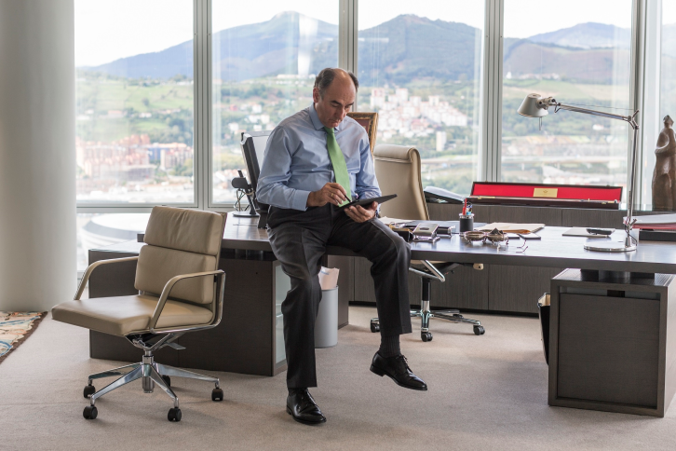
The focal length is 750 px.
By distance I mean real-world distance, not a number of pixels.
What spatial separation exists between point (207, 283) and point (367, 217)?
0.77 meters

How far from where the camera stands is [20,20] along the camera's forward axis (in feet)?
16.9

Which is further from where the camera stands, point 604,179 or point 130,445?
point 604,179

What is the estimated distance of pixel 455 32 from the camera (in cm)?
618

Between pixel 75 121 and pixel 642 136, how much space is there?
447 cm

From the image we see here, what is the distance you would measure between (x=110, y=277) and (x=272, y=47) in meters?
3.04

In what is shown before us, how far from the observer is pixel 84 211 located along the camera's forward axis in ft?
21.0

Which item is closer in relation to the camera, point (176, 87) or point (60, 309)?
point (60, 309)

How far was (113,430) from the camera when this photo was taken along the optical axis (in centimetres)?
306

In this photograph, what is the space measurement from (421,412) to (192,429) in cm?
98

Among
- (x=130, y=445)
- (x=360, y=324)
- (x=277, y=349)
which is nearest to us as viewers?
(x=130, y=445)

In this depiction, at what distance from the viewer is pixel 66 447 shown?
9.48 ft

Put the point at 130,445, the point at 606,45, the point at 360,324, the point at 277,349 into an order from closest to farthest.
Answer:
the point at 130,445 → the point at 277,349 → the point at 360,324 → the point at 606,45

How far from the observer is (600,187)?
205 inches

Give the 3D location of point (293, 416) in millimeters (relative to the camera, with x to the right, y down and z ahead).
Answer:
(-186, 801, 3168)

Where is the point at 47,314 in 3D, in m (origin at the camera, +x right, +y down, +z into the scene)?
(-2.02, 0.62, 5.25)

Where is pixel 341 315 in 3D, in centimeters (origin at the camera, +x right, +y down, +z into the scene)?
(2, 59, 496)

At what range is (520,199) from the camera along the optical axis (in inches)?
208

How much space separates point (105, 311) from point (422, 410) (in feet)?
4.71

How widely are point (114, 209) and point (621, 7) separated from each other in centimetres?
444

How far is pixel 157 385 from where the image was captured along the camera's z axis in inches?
138

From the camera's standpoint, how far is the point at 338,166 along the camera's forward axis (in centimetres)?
353

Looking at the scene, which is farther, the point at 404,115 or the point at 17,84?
the point at 404,115
